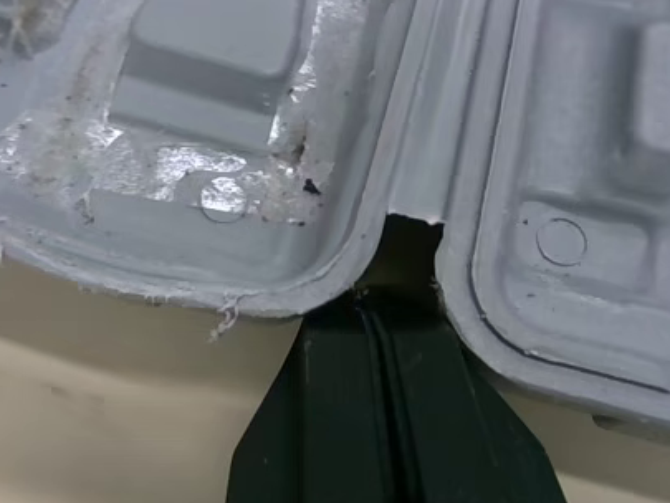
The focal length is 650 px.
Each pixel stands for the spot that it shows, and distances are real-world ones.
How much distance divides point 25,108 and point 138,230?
2.7cm

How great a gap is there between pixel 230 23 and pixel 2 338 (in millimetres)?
63

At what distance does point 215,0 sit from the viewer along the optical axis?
0.102 metres

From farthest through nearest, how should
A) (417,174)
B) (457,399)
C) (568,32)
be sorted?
1. (568,32)
2. (417,174)
3. (457,399)

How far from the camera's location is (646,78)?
0.100 m

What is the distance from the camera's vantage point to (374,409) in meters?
0.068

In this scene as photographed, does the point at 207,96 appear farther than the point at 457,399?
Yes

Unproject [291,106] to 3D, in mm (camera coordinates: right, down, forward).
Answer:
(-7, -22, 99)

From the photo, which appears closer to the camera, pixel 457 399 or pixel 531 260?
pixel 457 399

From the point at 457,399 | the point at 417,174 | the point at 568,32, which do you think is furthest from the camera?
the point at 568,32

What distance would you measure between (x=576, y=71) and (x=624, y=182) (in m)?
0.021

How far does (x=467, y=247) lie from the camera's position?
8.4 cm

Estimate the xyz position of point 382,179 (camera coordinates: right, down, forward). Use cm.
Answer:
(0.6, -1.0, 8.7)

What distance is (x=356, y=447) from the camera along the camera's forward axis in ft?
0.206

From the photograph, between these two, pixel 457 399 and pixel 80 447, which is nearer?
pixel 457 399

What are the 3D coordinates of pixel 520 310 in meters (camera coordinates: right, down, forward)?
(0.024, 0.008, 0.086)

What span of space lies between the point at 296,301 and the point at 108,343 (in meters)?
0.039

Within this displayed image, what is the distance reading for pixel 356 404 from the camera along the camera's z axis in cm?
6.7

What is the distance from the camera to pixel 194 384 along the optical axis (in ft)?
0.329

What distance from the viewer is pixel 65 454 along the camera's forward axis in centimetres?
9.7

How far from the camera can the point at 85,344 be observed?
10.3 cm

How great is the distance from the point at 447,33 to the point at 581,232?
0.036 metres
